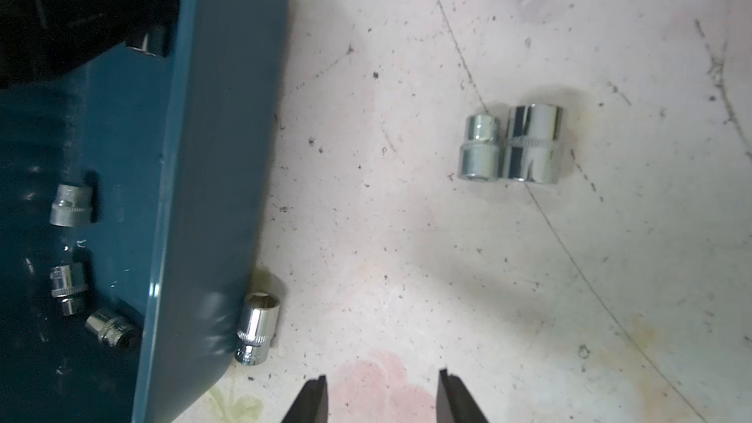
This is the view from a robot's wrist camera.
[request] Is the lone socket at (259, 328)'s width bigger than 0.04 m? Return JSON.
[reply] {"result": false}
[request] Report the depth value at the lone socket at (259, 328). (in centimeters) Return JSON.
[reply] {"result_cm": 16}
